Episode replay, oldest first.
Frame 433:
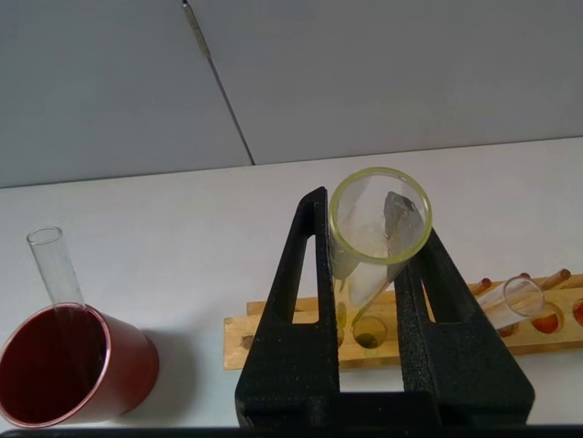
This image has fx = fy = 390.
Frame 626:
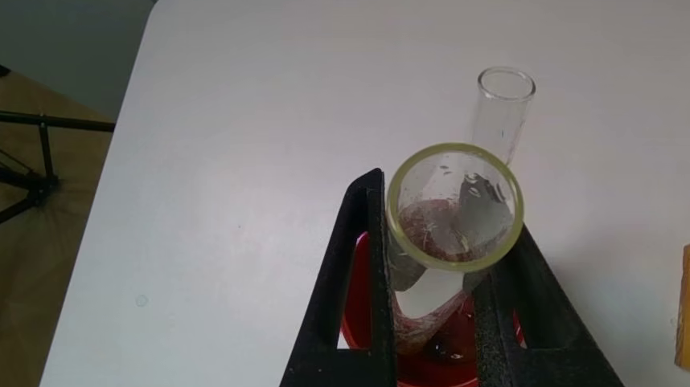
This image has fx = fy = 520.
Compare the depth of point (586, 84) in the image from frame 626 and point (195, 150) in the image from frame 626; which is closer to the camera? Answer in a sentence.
In the depth comparison of point (586, 84) in the image from frame 626 and point (195, 150) in the image from frame 626, the closer one is point (586, 84) in the image from frame 626.

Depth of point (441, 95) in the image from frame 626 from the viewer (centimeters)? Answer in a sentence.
From where the picture was taken, point (441, 95) in the image from frame 626 is about 33.7 cm away.

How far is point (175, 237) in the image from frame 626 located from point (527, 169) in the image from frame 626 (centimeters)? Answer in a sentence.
In the real scene, point (175, 237) in the image from frame 626 and point (527, 169) in the image from frame 626 are separated by 24.1 cm, point to point.

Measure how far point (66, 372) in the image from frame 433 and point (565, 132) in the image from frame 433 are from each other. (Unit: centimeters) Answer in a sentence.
The direct distance between point (66, 372) in the image from frame 433 and point (565, 132) in the image from frame 433 works out to 53.7 cm.

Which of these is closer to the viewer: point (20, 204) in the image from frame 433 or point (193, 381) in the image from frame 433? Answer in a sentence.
For point (20, 204) in the image from frame 433 versus point (193, 381) in the image from frame 433, closer to the camera is point (193, 381) in the image from frame 433.

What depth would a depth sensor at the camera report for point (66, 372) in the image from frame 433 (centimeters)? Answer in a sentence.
The distance from the camera to point (66, 372) in the image from frame 433 is 34.2 cm.

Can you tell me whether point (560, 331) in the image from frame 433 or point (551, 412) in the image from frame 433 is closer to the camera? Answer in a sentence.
Of the two, point (560, 331) in the image from frame 433 and point (551, 412) in the image from frame 433, the one nearest the camera is point (560, 331) in the image from frame 433.

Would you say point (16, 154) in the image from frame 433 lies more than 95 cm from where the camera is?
nope

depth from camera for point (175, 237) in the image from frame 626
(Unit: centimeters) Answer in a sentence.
Measured from the camera, point (175, 237) in the image from frame 626 is 37.1 cm away.

